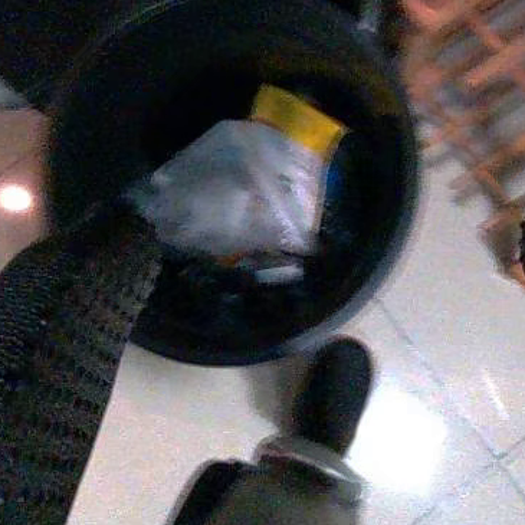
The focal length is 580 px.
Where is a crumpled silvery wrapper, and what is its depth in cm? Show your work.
Pixel: (229, 192)
Edge pixels: (133, 188), (324, 188)
Apparent span = 324 - 133 = 191 px
Physical span ≈ 16.9 cm
Depth = focal length * physical span / apparent span = 580 * 16.9 / 191 = 51.3 cm
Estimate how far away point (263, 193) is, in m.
0.502
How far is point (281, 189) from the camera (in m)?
0.503
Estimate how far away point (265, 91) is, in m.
0.505
